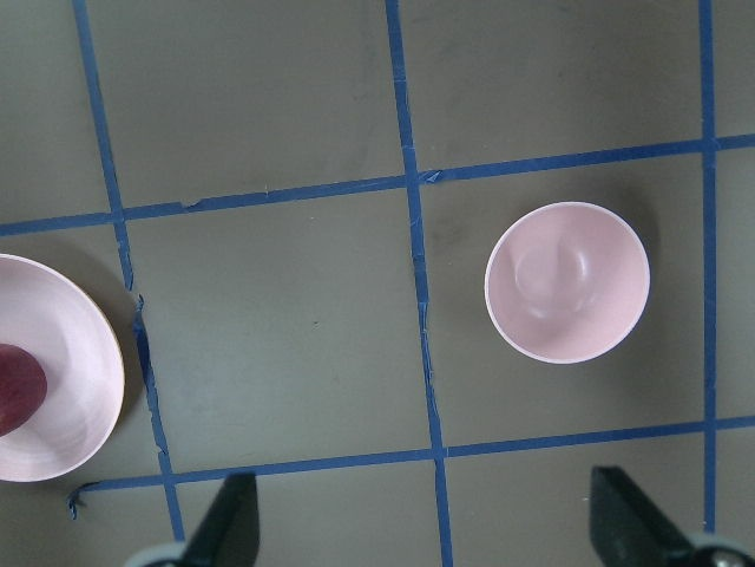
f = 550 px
closer_to_gripper the small deep pink bowl at 568,274 vs the apple at 21,375: The small deep pink bowl
